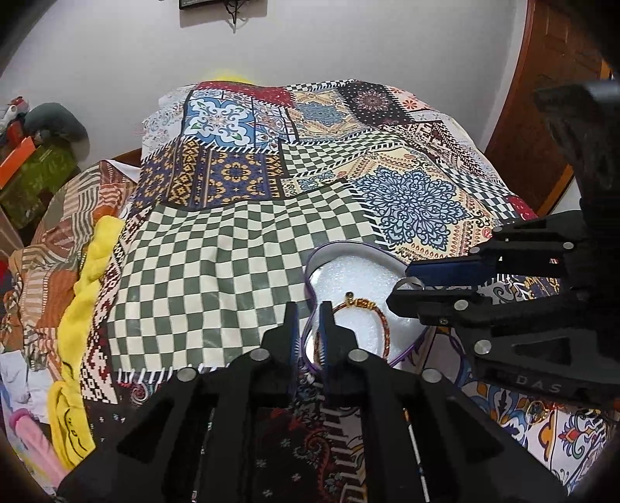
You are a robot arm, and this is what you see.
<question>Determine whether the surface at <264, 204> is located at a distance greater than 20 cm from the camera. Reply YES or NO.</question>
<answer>YES</answer>
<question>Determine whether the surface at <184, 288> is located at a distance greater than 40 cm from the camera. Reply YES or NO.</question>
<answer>NO</answer>
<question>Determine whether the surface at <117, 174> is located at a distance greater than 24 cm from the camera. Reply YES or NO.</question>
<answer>YES</answer>
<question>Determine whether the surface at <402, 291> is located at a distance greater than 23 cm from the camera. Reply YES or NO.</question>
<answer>NO</answer>
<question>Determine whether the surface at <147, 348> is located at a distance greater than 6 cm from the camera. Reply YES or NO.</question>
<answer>YES</answer>
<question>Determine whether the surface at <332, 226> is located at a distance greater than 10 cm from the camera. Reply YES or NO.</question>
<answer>YES</answer>
